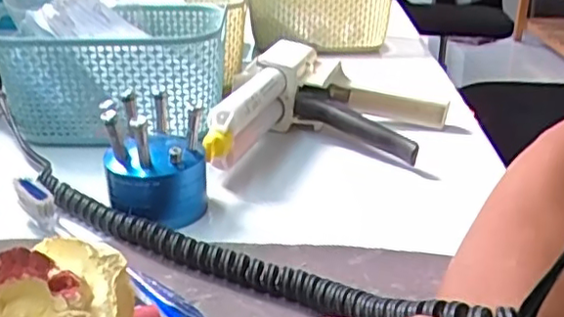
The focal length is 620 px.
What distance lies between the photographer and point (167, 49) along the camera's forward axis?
0.42m

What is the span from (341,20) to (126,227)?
39.0 centimetres

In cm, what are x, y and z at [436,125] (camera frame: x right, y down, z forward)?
(12.0, -2.5, 48.6)

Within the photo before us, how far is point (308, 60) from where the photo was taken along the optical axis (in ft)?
1.60

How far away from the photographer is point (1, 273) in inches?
7.62

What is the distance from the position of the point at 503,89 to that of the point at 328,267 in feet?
4.63

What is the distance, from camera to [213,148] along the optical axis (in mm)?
386

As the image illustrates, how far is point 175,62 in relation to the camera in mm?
428

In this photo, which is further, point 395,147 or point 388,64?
point 388,64

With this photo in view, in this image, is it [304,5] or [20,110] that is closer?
[20,110]

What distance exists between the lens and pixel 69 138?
17.90 inches

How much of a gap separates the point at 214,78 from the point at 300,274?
0.21 metres

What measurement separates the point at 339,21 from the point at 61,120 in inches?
12.83

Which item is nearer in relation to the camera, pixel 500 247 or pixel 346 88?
pixel 500 247

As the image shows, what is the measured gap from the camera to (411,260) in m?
0.33

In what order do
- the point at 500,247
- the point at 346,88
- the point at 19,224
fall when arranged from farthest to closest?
the point at 346,88
the point at 19,224
the point at 500,247

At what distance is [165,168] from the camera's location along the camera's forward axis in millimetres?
347

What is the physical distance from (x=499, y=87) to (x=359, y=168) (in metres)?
1.25

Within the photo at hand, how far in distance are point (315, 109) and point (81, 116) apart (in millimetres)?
169

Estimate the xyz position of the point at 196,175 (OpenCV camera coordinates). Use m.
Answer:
(-0.049, 0.010, 0.362)

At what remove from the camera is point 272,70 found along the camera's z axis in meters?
0.46

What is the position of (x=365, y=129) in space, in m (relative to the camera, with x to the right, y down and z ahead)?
(0.059, -0.020, 0.444)

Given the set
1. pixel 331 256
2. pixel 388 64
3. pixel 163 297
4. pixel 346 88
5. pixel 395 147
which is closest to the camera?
pixel 163 297
